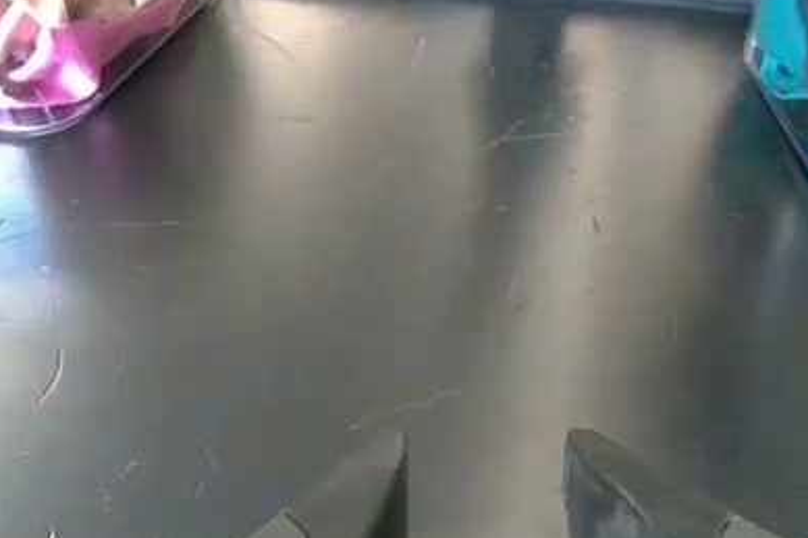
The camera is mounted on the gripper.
If the wrist turned the camera away from the pink-towel basket located at 13,40, would it be turning left or right? Answer: right
Which side should I shove the pink-towel basket located at 13,40 from, right or left, so it slides out of the frame across the more distant side edge? Answer: left
